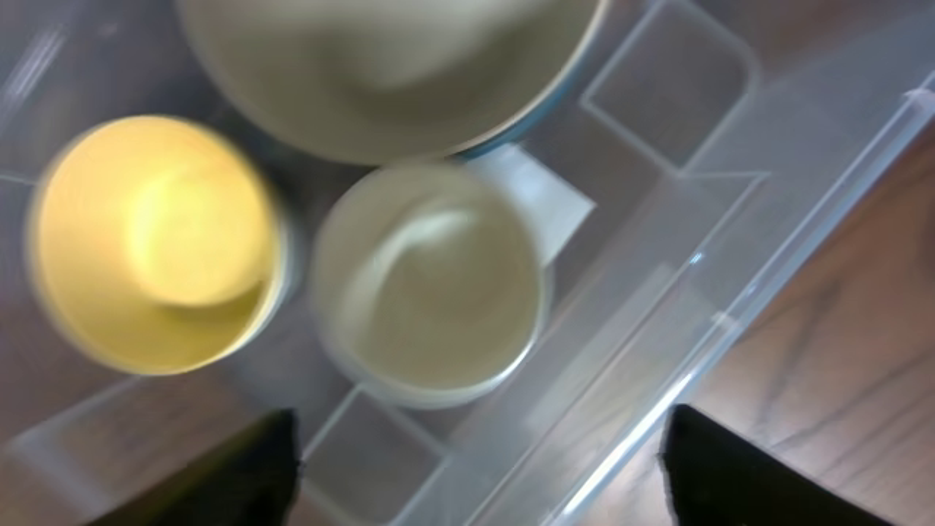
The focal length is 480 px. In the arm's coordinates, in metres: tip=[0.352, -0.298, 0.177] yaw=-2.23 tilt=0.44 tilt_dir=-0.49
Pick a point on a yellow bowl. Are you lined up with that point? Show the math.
Yellow bowl: pixel (154, 250)
Where the gripper would land: (482, 362)
Gap right in the image ≈ -0.187 m
Gap up in the image ≈ 0.036 m
Image right, in the arm's axes = (cos(yaw), sin(yaw)) = (cos(-2.23), sin(-2.23)) = (-0.612, -0.790)
Image up, in the arm's axes = (-sin(yaw), cos(yaw)) = (0.790, -0.612)
Move = gap right × image right + gap up × image up = -0.187 × (-0.612, -0.790) + 0.036 × (0.790, -0.612) = (0.143, 0.126) m
New position = tip + move = (0.352, -0.298) + (0.143, 0.126) = (0.495, -0.172) m
Length of the move = √(0.143² + 0.126²) = 0.191 m
Lined up (within 0.02 m)? 0.191 ≥ 0.02, so no
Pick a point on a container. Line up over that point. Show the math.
Container: pixel (735, 119)
Where the gripper would land: (482, 362)
Gap right in the image ≈ 0.133 m
Gap up in the image ≈ 0.112 m
Image right, in the arm's axes = (cos(yaw), sin(yaw)) = (cos(-2.23), sin(-2.23)) = (-0.612, -0.790)
Image up, in the arm's axes = (-sin(yaw), cos(yaw)) = (0.790, -0.612)
Move = gap right × image right + gap up × image up = 0.133 × (-0.612, -0.790) + 0.112 × (0.790, -0.612) = (0.007, -0.174) m
New position = tip + move = (0.352, -0.298) + (0.007, -0.174) = (0.359, -0.472) m
Length of the move = √(0.007² + (-0.174)²) = 0.174 m
Lined up already (within 0.02 m)? 0.174 ≥ 0.02, so no
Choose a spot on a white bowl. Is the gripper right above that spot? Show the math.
White bowl: pixel (384, 81)
Where the gripper would land: (482, 362)
Gap right in the image ≈ -0.058 m
Gap up in the image ≈ 0.126 m
Image right, in the arm's axes = (cos(yaw), sin(yaw)) = (cos(-2.23), sin(-2.23)) = (-0.612, -0.790)
Image up, in the arm's axes = (-sin(yaw), cos(yaw)) = (0.790, -0.612)
Move = gap right × image right + gap up × image up = -0.058 × (-0.612, -0.790) + 0.126 × (0.790, -0.612) = (0.135, -0.031) m
New position = tip + move = (0.352, -0.298) + (0.135, -0.031) = (0.487, -0.329) m
Length of the move = √(0.135² + (-0.031)²) = 0.139 m
Lined up (within 0.02 m)? 0.139 ≥ 0.02, so no
